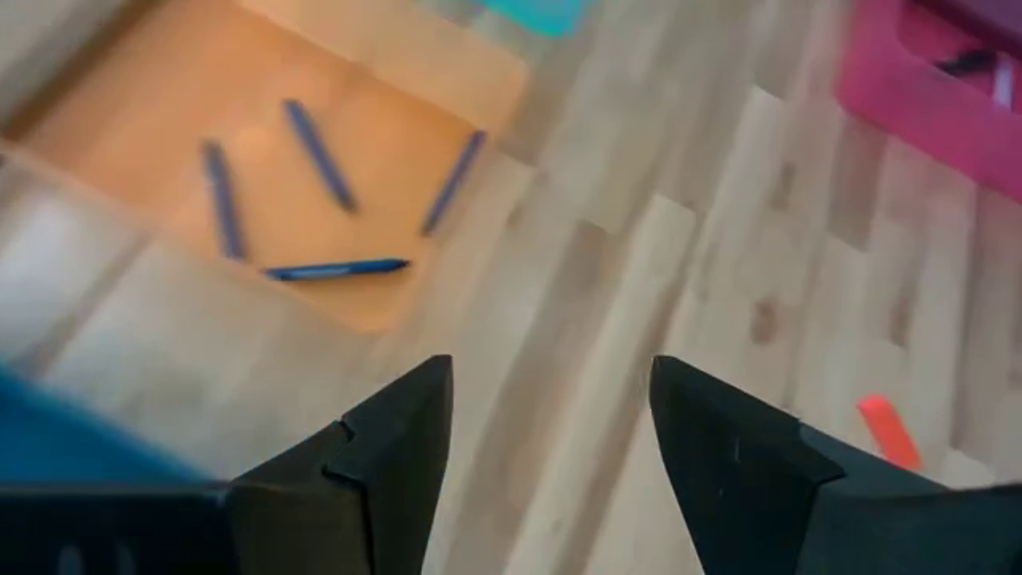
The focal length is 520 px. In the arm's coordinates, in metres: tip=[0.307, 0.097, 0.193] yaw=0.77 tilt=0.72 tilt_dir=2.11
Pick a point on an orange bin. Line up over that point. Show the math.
Orange bin: pixel (128, 96)
Where the gripper would land: (464, 443)
Error right in the image ≈ -0.219 m
Error up in the image ≈ 0.204 m
Image right, in the arm's axes = (cos(yaw), sin(yaw)) = (cos(0.77), sin(0.77)) = (0.718, 0.696)
Image up, in the arm's axes = (-sin(yaw), cos(yaw)) = (-0.696, 0.718)
Move = error right · image right + error up · image up = -0.219 · (0.718, 0.696) + 0.204 · (-0.696, 0.718) = (-0.299, -0.006) m
Target = tip + move = (0.307, 0.097) + (-0.299, -0.006) = (0.008, 0.091) m
Distance to move = √((-0.299)² + (-0.006)²) = 0.299 m
Lined up before moving (within 0.02 m)? 0.299 ≥ 0.02, so no
